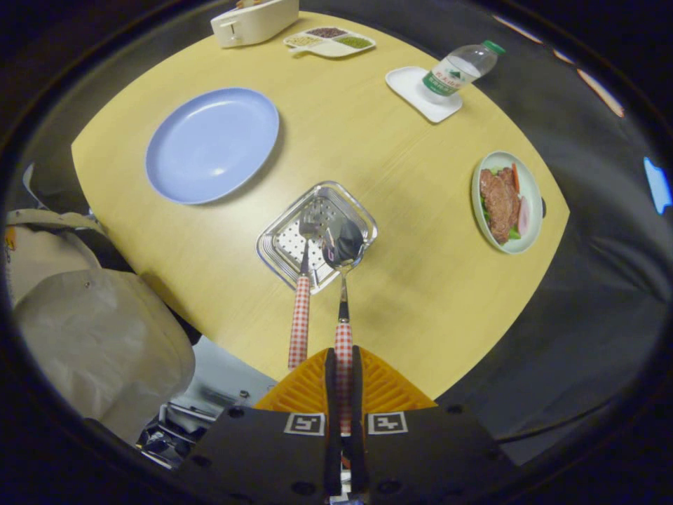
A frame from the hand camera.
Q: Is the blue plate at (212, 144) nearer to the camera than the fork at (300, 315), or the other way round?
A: the fork
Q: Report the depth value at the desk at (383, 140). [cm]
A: about 30.3 centimeters
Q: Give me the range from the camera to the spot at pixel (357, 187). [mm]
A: about 308 millimeters
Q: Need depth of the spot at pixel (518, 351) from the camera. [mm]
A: about 458 millimeters
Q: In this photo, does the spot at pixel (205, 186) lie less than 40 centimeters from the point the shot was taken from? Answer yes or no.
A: yes
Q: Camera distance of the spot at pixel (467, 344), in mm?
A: about 350 millimeters
